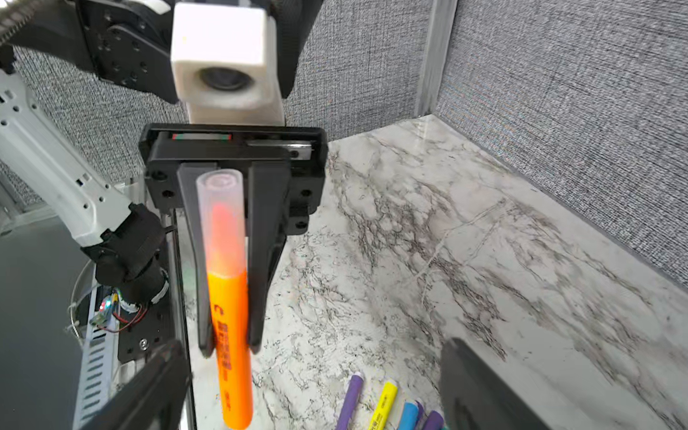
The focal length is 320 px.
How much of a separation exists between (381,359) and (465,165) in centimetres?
46.3

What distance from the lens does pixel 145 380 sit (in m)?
0.077

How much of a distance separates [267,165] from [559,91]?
2.324ft

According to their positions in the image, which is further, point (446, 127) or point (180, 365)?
point (446, 127)

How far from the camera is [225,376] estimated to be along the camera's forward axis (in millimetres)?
145

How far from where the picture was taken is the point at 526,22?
66.3 centimetres

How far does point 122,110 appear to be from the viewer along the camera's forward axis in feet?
1.961

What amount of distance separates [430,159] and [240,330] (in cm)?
68.8

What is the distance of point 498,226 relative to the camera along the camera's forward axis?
2.041ft

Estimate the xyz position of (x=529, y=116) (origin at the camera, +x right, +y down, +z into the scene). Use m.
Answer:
(0.400, -0.203, 0.722)

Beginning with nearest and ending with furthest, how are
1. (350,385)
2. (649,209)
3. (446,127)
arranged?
(350,385), (649,209), (446,127)

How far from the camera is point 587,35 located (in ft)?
1.907

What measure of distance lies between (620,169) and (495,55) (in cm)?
33.2

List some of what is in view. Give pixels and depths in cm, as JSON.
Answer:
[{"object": "orange pen", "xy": [232, 323], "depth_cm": 13.0}]

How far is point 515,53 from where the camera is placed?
0.706m

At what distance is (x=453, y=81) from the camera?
87.4cm

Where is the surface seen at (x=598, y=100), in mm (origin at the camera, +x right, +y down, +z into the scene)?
(454, -195, 601)

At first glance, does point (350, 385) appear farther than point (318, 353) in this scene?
No
